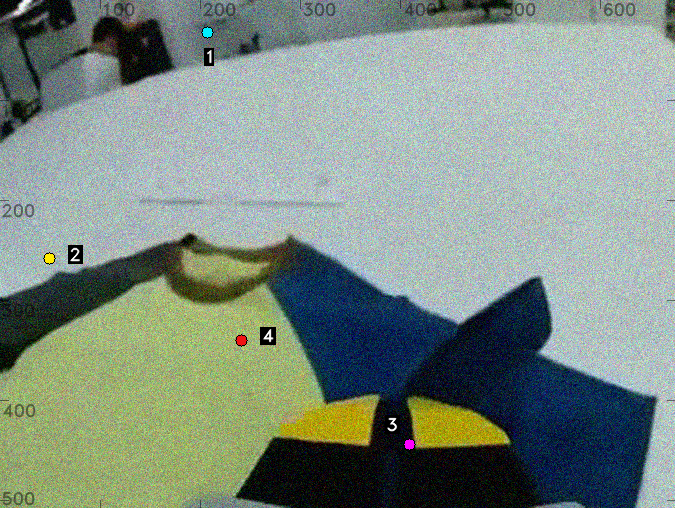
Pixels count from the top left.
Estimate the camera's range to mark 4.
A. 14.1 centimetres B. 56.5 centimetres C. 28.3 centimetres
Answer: C. 28.3 centimetres
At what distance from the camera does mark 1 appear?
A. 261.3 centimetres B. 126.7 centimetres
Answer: A. 261.3 centimetres
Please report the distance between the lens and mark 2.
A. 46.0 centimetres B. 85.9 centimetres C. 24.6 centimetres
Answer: A. 46.0 centimetres
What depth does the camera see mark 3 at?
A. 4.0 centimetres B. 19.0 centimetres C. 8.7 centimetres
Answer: C. 8.7 centimetres
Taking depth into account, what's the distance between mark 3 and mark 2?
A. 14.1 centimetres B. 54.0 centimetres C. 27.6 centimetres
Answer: B. 54.0 centimetres
